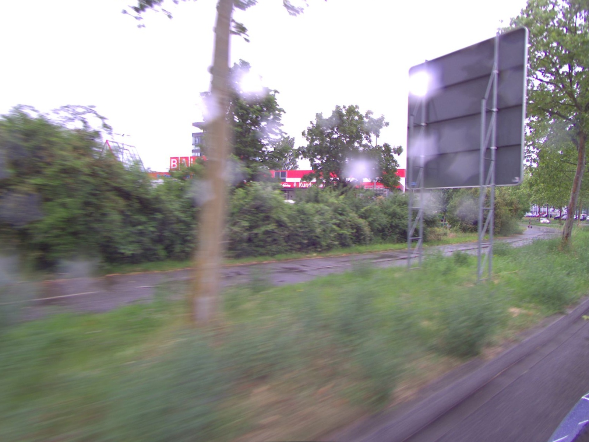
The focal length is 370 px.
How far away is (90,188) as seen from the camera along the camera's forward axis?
877 centimetres

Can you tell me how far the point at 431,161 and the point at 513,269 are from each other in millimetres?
3164

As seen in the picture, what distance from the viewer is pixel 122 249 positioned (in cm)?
881

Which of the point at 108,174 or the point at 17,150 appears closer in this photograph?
the point at 17,150

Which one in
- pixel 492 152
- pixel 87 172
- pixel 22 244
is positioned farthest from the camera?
pixel 87 172

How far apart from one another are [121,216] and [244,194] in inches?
181

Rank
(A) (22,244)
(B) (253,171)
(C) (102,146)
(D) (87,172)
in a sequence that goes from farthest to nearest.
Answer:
1. (B) (253,171)
2. (C) (102,146)
3. (D) (87,172)
4. (A) (22,244)

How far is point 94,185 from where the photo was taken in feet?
29.7

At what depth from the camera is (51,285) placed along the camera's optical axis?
23.9 feet

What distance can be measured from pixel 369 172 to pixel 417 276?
17.4 meters

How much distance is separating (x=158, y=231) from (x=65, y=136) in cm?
350

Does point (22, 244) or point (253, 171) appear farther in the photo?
point (253, 171)

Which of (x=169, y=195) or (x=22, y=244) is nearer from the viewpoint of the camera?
(x=22, y=244)

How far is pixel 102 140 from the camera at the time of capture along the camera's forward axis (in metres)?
10.5

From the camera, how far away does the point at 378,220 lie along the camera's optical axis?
57.1 feet

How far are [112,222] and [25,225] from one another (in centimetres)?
174

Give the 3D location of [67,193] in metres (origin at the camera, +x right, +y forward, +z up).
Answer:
(-5.06, 8.25, 0.58)

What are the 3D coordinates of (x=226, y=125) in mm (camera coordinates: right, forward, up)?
(-681, 3712, 939)

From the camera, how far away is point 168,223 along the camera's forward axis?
1050 centimetres

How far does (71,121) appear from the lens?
977 centimetres

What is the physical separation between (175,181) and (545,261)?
1090 cm

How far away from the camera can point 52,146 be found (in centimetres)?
849

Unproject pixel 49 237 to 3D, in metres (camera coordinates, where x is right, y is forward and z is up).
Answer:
(-5.51, 8.32, -0.35)
